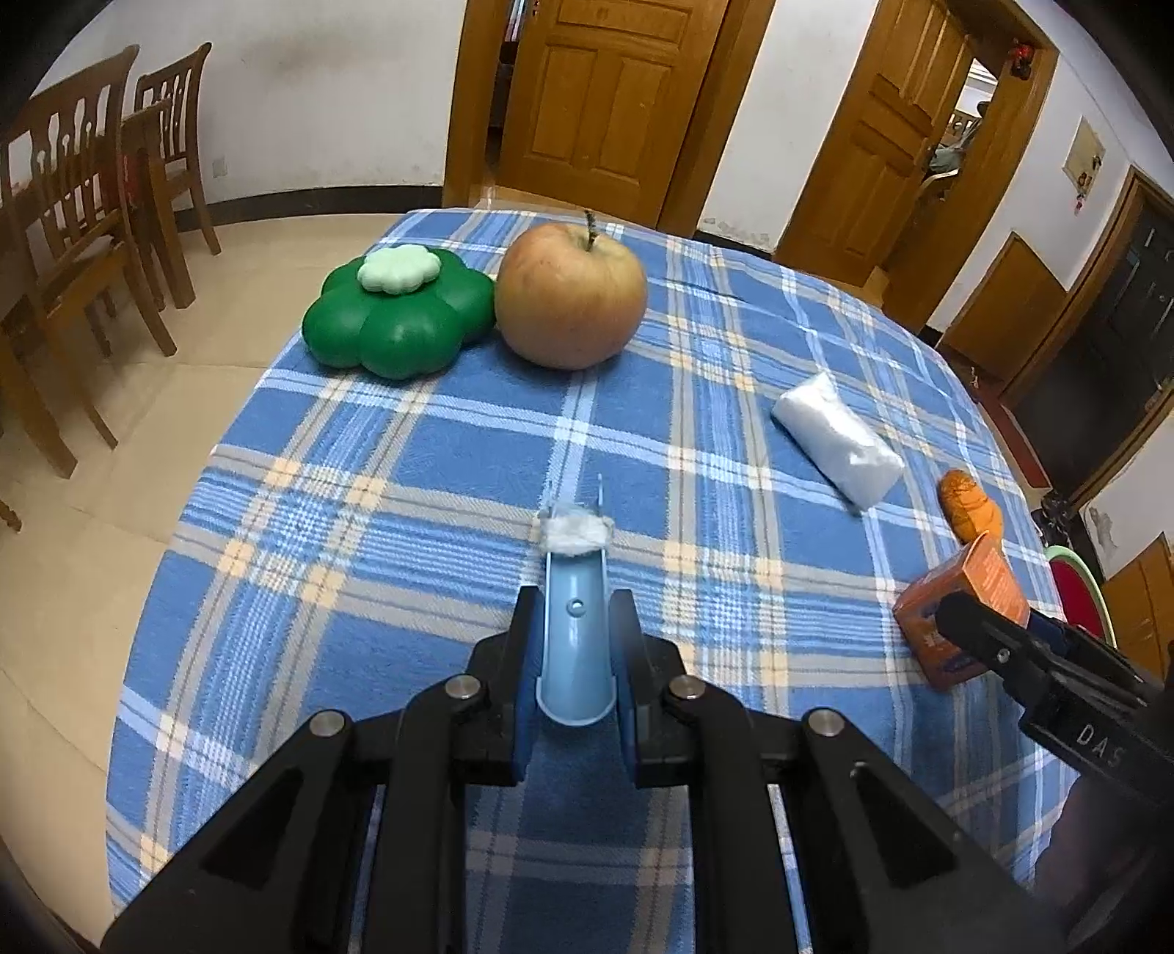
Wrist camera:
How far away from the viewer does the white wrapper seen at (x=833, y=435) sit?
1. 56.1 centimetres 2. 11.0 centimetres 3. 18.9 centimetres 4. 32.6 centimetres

3

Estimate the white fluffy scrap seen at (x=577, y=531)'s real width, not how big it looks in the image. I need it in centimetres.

2.1 centimetres

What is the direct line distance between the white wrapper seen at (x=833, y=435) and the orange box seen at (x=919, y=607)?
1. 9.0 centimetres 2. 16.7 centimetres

1

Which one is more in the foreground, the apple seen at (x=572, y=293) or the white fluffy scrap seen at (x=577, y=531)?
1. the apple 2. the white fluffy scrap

2

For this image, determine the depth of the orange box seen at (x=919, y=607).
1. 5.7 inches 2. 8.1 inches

1

